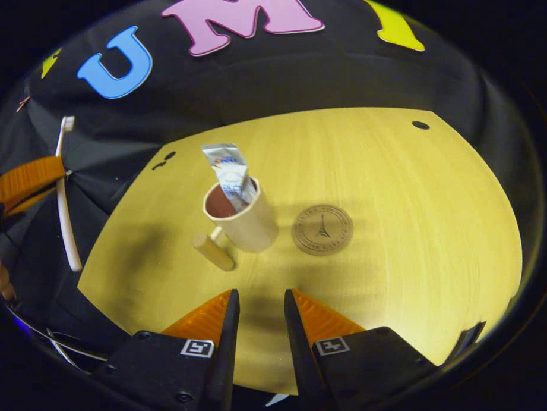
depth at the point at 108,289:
0.29 m
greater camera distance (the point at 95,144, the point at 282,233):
The point at 95,144
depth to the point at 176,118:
0.59 m
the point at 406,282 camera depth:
0.18 m
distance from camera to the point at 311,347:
0.07 m
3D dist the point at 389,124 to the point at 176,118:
0.72 m
